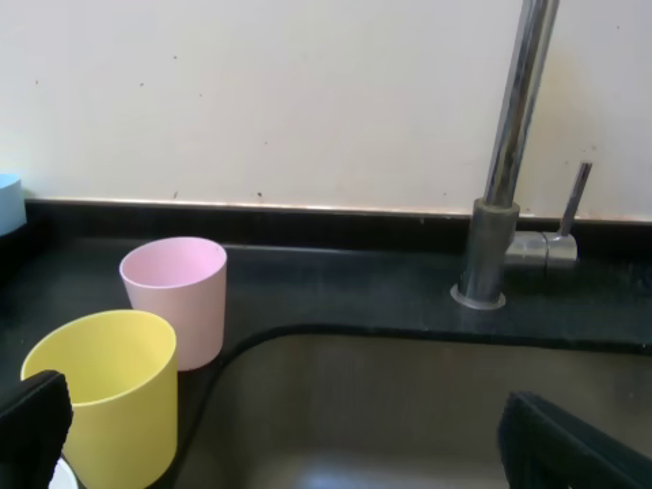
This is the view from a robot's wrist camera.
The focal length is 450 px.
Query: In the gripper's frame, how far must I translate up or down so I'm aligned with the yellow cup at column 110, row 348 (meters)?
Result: Down: 0.101 meters.
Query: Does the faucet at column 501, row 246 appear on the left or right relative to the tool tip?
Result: Right.
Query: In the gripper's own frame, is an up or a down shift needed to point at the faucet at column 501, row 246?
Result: Down.
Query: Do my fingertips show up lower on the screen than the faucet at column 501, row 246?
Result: Yes.
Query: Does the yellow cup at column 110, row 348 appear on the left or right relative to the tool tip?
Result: Left.
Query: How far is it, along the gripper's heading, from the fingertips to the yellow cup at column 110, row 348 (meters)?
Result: 0.133 meters.
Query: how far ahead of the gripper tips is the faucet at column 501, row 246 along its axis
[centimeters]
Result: 26.2 centimeters.
